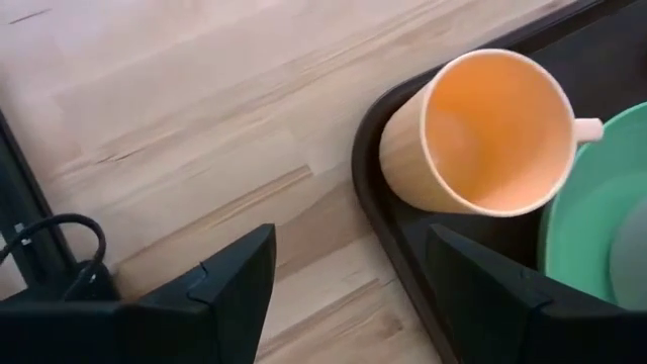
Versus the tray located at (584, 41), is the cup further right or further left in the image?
Left.
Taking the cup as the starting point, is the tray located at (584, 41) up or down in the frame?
Up.
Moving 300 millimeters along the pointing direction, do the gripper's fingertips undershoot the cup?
No.
